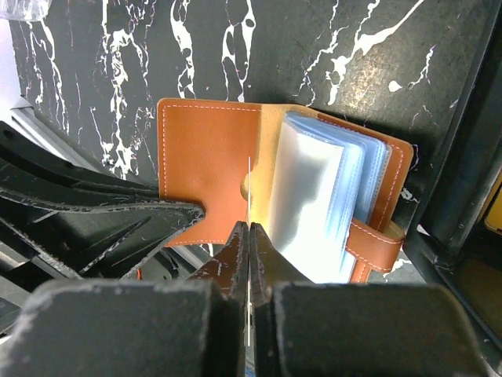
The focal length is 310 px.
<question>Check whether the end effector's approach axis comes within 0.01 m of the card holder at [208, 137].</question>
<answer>No.</answer>
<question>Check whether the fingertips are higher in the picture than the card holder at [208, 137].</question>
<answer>No.</answer>
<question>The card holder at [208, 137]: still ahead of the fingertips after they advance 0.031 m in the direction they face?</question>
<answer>Yes.</answer>
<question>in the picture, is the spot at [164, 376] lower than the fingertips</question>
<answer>Yes.</answer>
